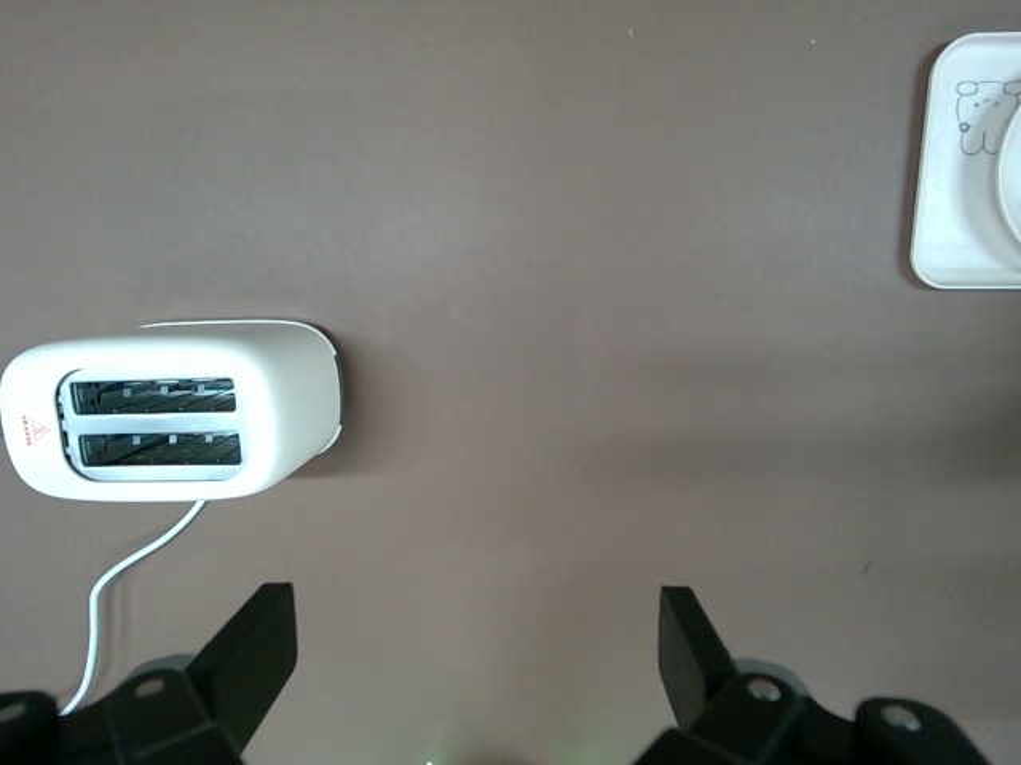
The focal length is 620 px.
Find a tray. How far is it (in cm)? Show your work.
Pixel: (959, 239)
Opposite edges: (965, 37), (965, 289)
Span in pixels = 289 - 37 = 252 px
True span ≈ 22.1 cm
Depth = focal length × true span / span in pixels = 620 × 22.1 / 252 = 54.4 cm
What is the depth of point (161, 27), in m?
0.568
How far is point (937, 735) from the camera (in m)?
0.092
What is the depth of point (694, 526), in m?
0.633
